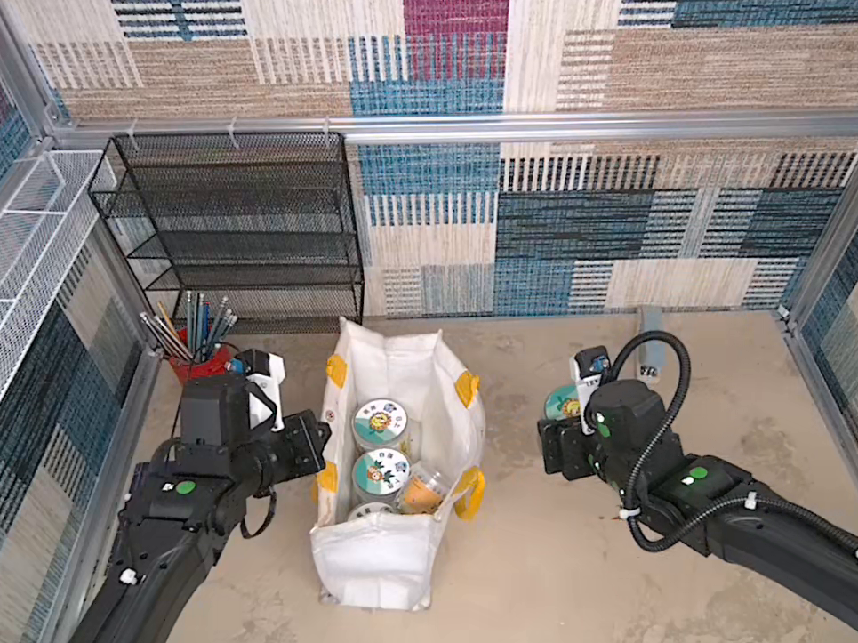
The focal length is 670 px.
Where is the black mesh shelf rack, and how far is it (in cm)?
(191, 212), 109.0 cm
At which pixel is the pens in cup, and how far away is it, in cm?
(204, 333), 106.6 cm
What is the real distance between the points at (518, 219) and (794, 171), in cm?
43.0
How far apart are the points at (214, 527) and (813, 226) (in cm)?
105.4
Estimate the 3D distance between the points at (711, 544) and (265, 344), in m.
0.858
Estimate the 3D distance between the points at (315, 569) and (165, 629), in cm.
30.6
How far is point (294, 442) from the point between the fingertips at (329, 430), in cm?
10.3
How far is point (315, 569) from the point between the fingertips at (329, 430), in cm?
16.6
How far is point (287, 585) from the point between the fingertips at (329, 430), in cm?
25.4
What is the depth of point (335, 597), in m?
0.888
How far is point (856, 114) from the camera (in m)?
0.957
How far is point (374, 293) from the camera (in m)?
1.220
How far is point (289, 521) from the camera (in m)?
0.728
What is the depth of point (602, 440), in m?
0.671
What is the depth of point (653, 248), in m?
1.169
